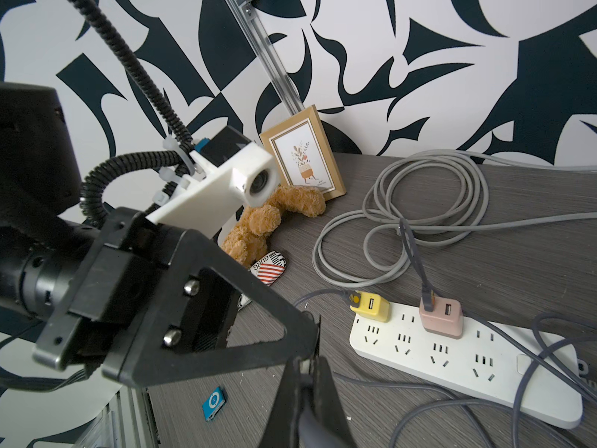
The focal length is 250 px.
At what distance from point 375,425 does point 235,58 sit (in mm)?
694

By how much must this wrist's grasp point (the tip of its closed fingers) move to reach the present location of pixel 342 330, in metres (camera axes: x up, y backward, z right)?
(-0.107, -0.297, 0.065)

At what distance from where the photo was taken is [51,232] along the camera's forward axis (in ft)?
0.441

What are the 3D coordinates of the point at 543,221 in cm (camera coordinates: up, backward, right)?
(0.3, -32.4, 33.2)

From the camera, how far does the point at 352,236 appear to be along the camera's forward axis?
495 mm

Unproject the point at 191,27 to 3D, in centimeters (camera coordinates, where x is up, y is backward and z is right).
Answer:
(37.4, -52.5, -21.6)

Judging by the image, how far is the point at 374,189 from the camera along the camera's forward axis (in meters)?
0.497

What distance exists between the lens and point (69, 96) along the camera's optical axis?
1.454ft

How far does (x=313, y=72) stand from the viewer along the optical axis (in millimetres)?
578

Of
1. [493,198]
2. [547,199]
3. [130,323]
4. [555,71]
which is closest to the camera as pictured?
[130,323]

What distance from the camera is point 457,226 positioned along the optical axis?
0.375 m

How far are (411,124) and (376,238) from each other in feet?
0.779

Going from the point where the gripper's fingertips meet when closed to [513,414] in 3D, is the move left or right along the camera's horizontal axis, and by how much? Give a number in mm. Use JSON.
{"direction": "right", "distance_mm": 200}

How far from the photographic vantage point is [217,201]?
0.169 metres

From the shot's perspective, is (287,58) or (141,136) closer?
(141,136)

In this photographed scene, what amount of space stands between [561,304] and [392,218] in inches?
9.17

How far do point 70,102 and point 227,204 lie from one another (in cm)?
46.8

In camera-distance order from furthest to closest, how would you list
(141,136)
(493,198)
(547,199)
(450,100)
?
(141,136)
(450,100)
(493,198)
(547,199)

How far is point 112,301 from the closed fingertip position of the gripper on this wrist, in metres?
0.083

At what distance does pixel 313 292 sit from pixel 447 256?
0.725ft

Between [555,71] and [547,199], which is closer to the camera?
[555,71]

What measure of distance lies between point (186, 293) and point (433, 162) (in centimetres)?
51.3

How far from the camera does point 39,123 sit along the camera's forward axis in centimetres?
13.7

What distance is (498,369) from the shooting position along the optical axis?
251 mm

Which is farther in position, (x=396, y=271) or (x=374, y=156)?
(x=374, y=156)

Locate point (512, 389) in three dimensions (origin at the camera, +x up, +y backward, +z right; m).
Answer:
(-0.153, -0.237, 0.212)

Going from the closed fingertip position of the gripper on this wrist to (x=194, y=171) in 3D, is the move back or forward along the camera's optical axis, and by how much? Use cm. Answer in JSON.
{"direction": "forward", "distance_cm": 8.2}
